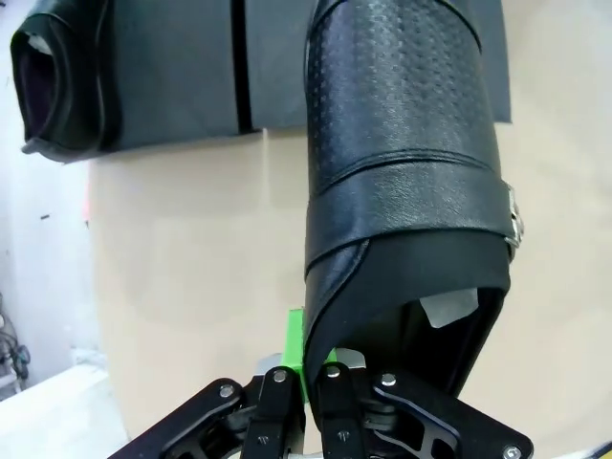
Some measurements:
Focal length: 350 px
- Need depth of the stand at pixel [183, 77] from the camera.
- 27.0 cm
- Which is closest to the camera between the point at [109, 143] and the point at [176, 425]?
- the point at [176, 425]
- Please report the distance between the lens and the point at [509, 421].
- 30.5 cm
